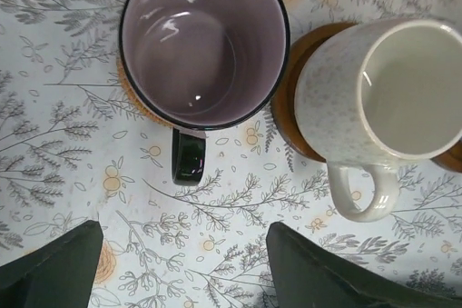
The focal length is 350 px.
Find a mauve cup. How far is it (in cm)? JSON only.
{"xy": [203, 43], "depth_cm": 25.6}
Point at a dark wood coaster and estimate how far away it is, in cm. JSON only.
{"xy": [288, 113], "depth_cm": 27.2}
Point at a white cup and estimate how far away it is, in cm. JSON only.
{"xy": [394, 88], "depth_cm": 23.7}
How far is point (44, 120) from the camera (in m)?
0.262
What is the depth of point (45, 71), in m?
0.256
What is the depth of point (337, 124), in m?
0.208
